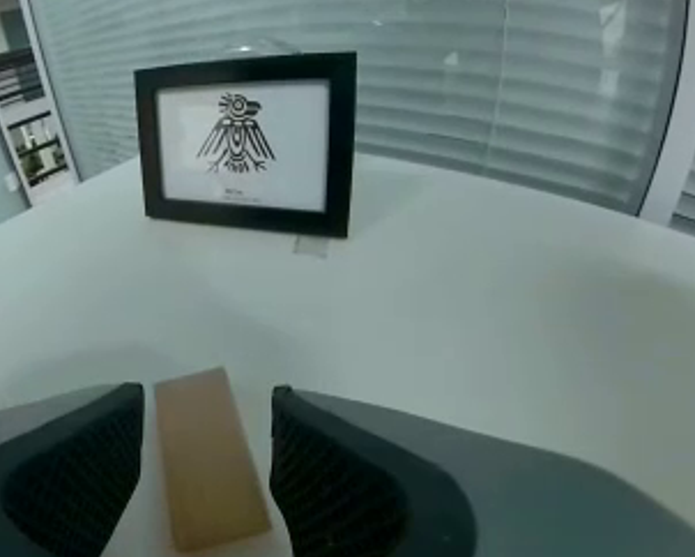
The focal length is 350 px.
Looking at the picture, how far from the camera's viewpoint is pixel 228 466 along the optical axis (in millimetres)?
107

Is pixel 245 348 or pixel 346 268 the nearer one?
pixel 245 348

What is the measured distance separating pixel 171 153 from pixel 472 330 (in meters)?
0.209

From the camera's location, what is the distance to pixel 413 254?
8.75 inches

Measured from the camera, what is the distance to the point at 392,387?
154mm

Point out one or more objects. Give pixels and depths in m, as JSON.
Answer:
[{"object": "tan block", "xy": [208, 456], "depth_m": 0.107}]

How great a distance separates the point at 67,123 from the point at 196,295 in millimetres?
789

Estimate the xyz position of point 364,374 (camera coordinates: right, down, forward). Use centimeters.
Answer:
(0.8, 4.1, 15.8)

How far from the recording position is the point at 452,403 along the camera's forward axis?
0.150 m

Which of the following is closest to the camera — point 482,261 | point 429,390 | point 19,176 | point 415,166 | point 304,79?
point 429,390

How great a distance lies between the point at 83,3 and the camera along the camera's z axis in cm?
36.1

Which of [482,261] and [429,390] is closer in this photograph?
[429,390]

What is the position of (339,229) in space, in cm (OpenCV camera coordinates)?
(-0.4, -3.0, 21.8)

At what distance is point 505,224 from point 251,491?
0.228m

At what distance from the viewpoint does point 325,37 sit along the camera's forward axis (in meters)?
0.312

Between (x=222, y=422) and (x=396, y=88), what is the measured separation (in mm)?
328

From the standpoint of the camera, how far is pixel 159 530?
0.097 m

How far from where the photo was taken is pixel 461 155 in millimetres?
343
